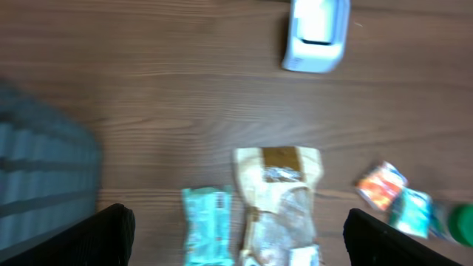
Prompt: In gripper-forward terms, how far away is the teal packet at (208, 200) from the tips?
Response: 23.5 cm

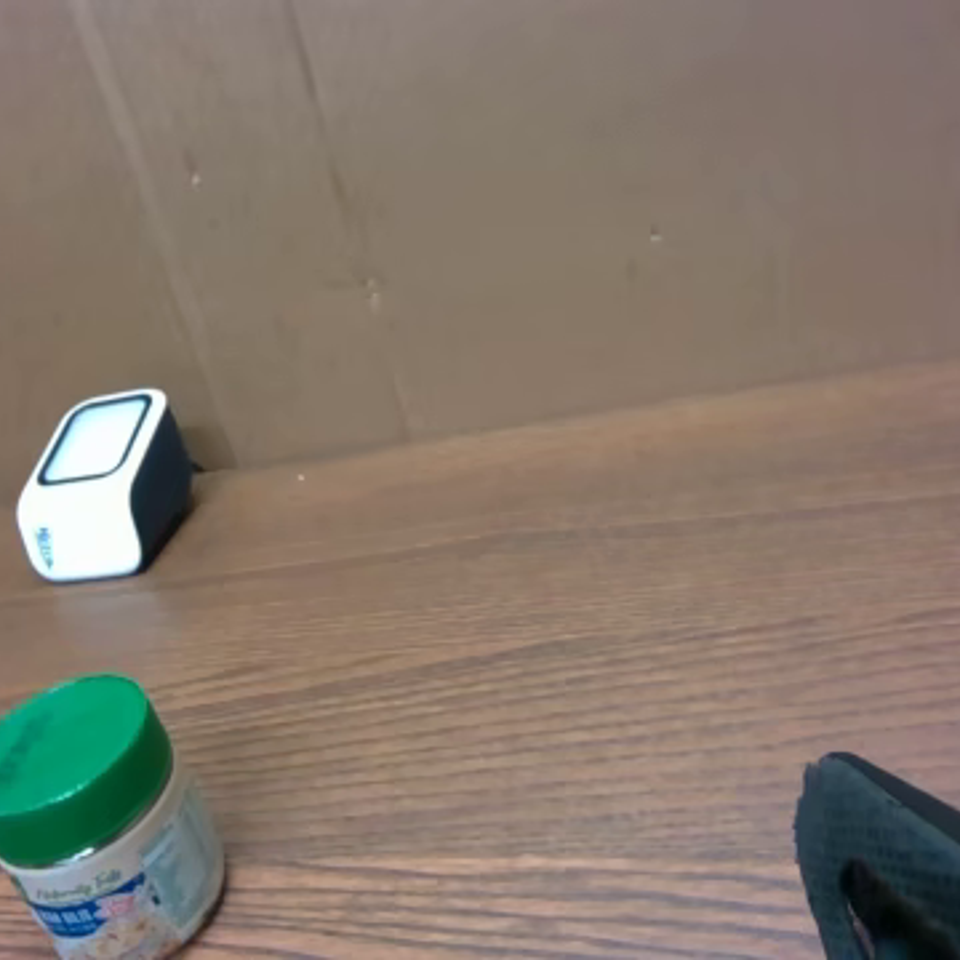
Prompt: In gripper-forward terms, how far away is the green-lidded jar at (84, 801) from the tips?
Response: 12.8 cm

